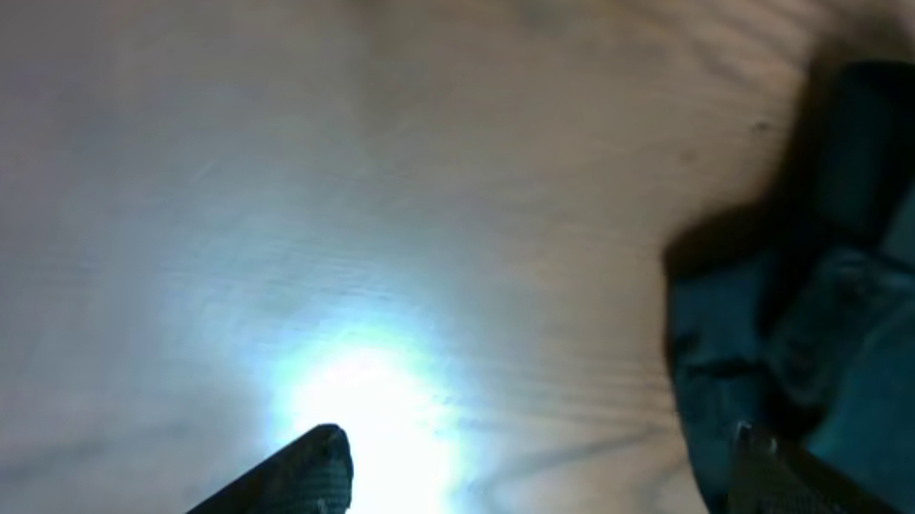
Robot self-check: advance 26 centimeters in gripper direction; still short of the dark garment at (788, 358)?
no

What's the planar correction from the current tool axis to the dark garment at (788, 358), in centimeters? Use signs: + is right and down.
11.4, 8.2

